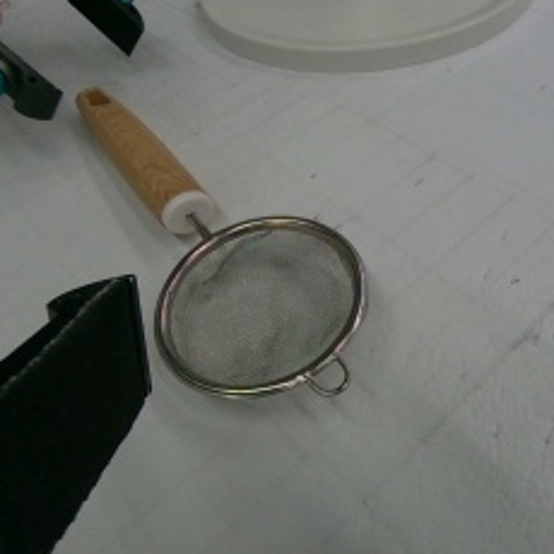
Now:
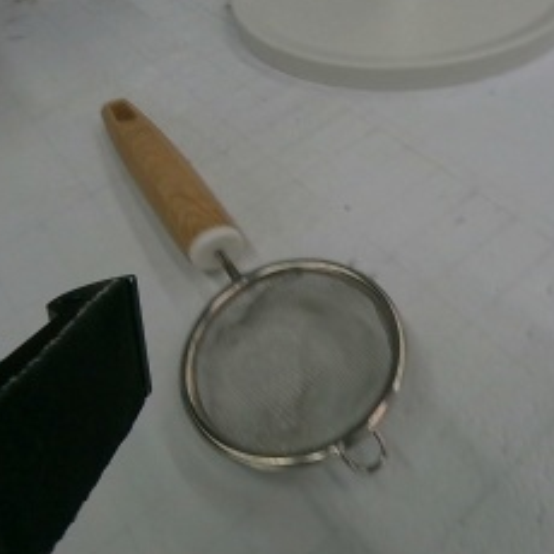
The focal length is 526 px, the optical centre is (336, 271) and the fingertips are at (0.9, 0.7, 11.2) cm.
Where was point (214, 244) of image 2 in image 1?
[186, 208]
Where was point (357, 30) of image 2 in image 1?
[321, 18]
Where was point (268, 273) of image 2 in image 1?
[237, 230]
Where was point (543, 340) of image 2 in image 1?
[498, 281]
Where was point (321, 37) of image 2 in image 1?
[287, 26]
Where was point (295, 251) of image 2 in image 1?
[263, 213]
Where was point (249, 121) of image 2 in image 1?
[219, 104]
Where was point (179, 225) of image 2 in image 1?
[152, 192]
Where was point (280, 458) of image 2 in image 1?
[251, 389]
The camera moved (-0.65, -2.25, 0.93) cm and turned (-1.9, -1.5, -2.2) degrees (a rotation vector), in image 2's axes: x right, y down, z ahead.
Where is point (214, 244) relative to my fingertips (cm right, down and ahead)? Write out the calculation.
Match in image 1: (186, 208)
Lens distortion: small
With the camera's turn undone = (186, 208) rotated by (1.9, 1.5, 2.2) degrees = (203, 185)
Shift in y = 185 − 244 = -59 px
Pixels from centre = 185 − 271 = -86 px
Depth = (focal length × move down − pixels from centre × move ahead) ÷ shift = (526 × (-2.25) − (-86) × 0.93) ÷ (-59) = (-1183.5 − (-79.98)) ÷ (-59) = -1103.52 ÷ (-59) = 18.7 cm
Right of the camera = (x − centre x) × depth ÷ focal length = (214 − 336) × 18.7 ÷ 526 = -4.3 cm
Down from the camera = (y − centre y) × depth ÷ focal length = (244 − 271) × 18.7 ÷ 526 = -1.0 cm
From the fingertips = (right, down, depth) − fingertips = (-4.3, -1.0, 18.7) − (0.9, 0.7, 11.2) = (-5.2, -1.7, 7.5) cm
If I closed now, would that point be between the fingertips? no
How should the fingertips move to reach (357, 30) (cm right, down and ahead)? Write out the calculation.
Match in image 1: (321, 18)
Lens distortion: small
With the camera's turn undone = (321, 18) rotated by (1.9, 1.5, 2.2) degrees = (345, -4)
Shift in y = -4 − 30 = -34 px
Pixels from centre = -4 − 271 = -275 px
Depth = (focal length × move down − pixels from centre × move ahead) ÷ shift = (526 × (-2.25) − (-275) × 0.93) ÷ (-34) = (-1183.5 − (-255.75)) ÷ (-34) = -927.75 ÷ (-34) = 27.3 cm
Right of the camera = (x − centre x) × depth ÷ focal length = (357 − 336) × 27.3 ÷ 526 = 1.1 cm
Down from the camera = (y − centre y) × depth ÷ focal length = (30 − 271) × 27.3 ÷ 526 = -12.5 cm
From the fingertips = (right, down, depth) − fingertips = (1.1, -12.5, 27.3) − (0.9, 0.7, 11.2) = (0.2, -13.2, 16.1) cm
If I closed now, would that point be between the fingertips? no
